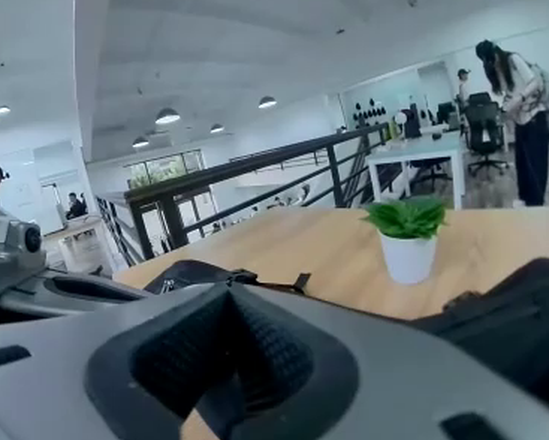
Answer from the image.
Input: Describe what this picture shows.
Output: A tilted wide-angle view from a gripper shows a small green plant in a white pot on a table, with a dark railing, desks, office chairs and people in a bright indoor space behind it.
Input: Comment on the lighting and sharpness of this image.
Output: Brightly lit but slightly soft
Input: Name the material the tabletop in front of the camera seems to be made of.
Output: Light-coloured wood
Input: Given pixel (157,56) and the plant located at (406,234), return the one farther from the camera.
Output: pixel (157,56)
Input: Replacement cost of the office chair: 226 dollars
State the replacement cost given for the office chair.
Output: 226 dollars
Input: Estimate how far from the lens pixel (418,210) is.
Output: approximately 0.37m
